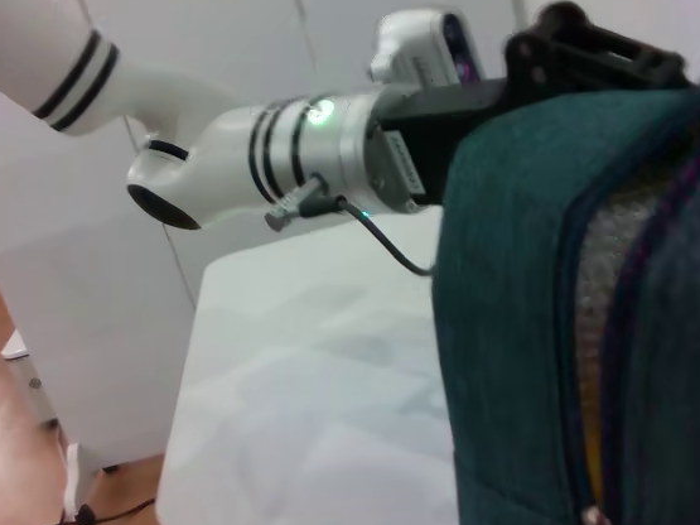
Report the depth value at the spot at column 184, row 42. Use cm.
Approximately 138.7cm.

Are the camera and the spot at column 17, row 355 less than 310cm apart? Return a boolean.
True

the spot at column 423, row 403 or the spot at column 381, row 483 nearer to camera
The spot at column 381, row 483.

